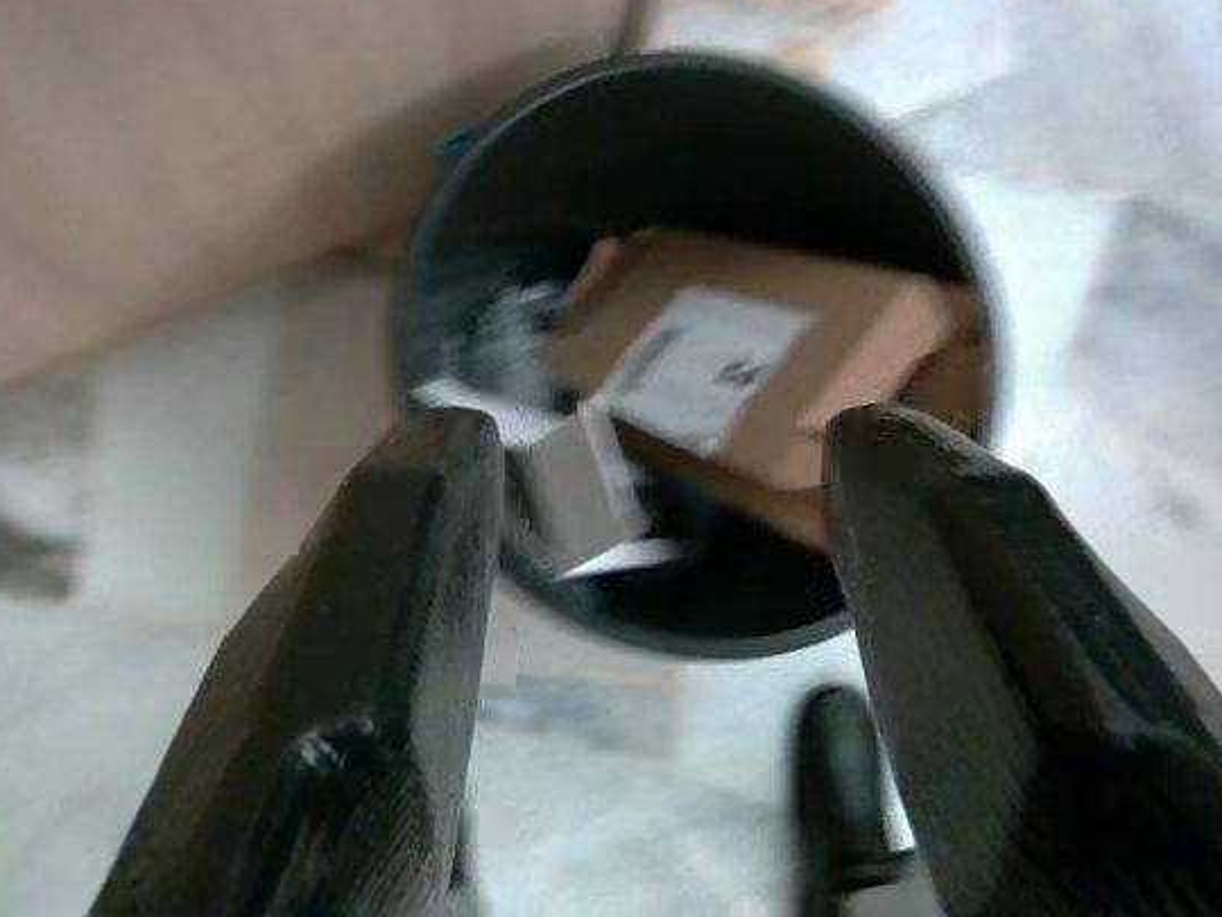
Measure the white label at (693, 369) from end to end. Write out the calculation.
Actual size ≈ 9.5 cm
Opposite edges: (649, 431), (746, 297)
Size in pixels = √((746 − 649)² + (431 − 297)²) = 165 px
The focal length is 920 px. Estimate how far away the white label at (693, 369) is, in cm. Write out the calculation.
Depth = focal length × actual size / size in pixels = 920 × 9.5 / 165 = 53.0 cm
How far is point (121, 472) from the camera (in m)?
0.640
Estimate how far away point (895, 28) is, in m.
0.812
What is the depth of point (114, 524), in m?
0.632
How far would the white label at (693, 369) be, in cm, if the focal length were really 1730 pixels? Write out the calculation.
Depth = focal length × actual size / size in pixels = 1730 × 9.5 / 165 = 99.6 cm
